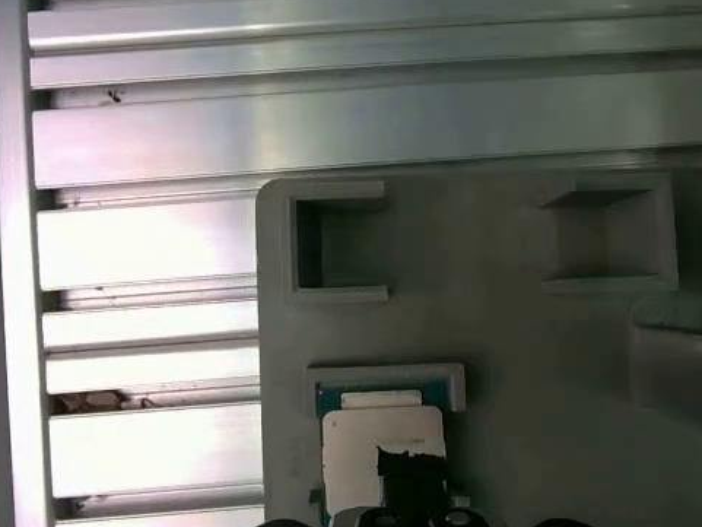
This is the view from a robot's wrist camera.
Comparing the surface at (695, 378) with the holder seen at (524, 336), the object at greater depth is the holder seen at (524, 336).
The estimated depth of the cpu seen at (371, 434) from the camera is 20 cm.
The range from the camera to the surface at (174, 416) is 22 cm.
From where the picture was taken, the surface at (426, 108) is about 23 cm away.
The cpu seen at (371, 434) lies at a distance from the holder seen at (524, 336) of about 7 cm.
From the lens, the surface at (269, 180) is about 23 cm away.
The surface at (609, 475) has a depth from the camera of 22 cm.
